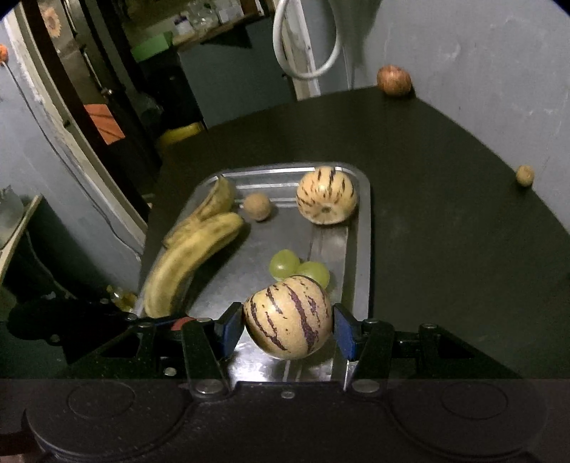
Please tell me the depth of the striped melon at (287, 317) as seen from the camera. Approximately 124 mm.
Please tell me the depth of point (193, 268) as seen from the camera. Approximately 224 mm.
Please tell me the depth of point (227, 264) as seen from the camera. Approximately 252 mm.
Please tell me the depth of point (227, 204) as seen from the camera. Approximately 276 mm.
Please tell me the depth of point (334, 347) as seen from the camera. Approximately 182 mm.
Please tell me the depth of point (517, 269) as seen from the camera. Approximately 177 mm.
